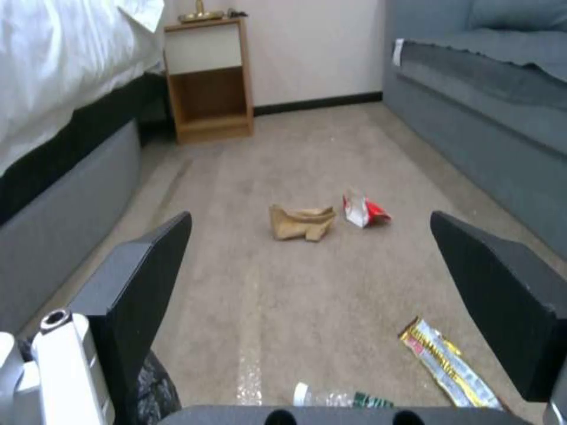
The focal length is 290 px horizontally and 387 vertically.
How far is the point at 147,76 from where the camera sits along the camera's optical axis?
1.334 metres

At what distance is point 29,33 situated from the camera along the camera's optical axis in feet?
2.087

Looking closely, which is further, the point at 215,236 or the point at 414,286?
the point at 215,236

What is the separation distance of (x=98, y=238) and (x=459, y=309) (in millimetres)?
987

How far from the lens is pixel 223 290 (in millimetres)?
687

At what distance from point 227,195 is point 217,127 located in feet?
1.930

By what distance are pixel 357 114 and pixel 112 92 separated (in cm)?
122.6

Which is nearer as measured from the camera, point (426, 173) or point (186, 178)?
point (426, 173)

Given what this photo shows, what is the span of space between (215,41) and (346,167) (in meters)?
0.786

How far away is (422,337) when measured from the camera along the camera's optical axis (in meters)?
0.519

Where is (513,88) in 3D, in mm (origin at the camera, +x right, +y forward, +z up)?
(584, 735, 243)

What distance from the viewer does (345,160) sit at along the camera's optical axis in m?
1.199

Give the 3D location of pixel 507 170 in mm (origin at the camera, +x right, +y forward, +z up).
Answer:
(604, 780, 91)

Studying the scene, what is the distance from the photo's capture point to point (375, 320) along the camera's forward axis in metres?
0.581

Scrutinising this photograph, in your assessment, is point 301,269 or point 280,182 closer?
point 301,269

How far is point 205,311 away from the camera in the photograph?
644 mm

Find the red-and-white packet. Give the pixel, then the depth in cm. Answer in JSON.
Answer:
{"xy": [364, 212], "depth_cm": 81.6}

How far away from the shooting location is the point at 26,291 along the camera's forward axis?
2.163 ft

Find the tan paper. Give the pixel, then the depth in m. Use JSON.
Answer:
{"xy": [300, 221], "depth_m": 0.820}
